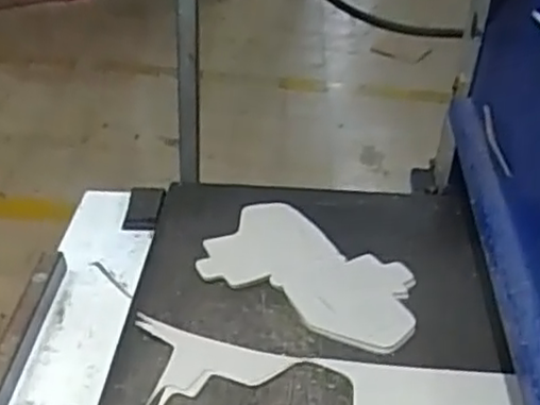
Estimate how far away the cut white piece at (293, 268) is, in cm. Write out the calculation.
Opposite edges: (203, 241), (410, 337)
True size ≈ 26.9 cm
Apparent size = √((410 - 203)² + (337 - 241)²) = 228 px
Focal length ≈ 750 px
Distance from the camera = focal length × true size / apparent size = 750 × 26.9 / 228 = 88.5 cm
